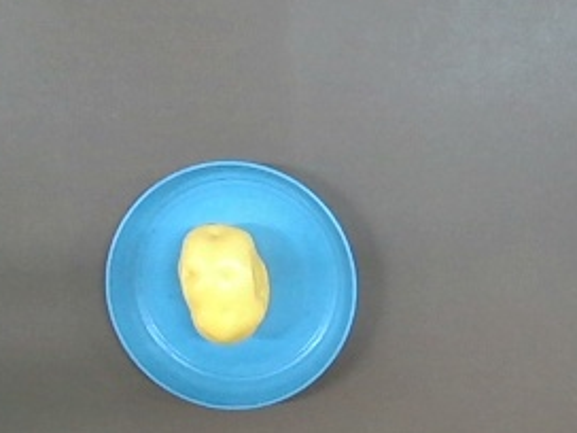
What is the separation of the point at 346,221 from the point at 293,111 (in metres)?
0.096

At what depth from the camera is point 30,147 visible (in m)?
0.681

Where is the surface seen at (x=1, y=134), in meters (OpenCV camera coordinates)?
(-0.227, -0.065, 0.684)

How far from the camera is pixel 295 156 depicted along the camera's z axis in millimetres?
653

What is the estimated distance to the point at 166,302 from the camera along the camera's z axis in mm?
668

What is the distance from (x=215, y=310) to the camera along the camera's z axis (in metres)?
0.617

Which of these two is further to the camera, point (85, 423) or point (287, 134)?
point (85, 423)

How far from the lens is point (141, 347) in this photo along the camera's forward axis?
668mm

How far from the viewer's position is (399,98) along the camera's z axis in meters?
0.637

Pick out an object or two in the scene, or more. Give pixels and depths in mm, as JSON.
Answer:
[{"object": "potato", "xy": [221, 283], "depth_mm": 614}, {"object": "plate", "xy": [302, 330], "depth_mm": 656}]

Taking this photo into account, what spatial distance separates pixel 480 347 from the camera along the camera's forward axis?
0.649 metres

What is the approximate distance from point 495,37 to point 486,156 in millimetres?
92

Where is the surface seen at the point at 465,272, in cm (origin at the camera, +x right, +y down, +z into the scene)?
(14.2, 4.5, 64.5)

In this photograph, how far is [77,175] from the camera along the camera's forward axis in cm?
67.9

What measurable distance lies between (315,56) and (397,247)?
163 millimetres

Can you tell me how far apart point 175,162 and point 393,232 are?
0.182 metres

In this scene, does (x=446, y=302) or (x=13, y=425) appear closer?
(x=446, y=302)

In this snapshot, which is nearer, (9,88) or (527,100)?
(527,100)
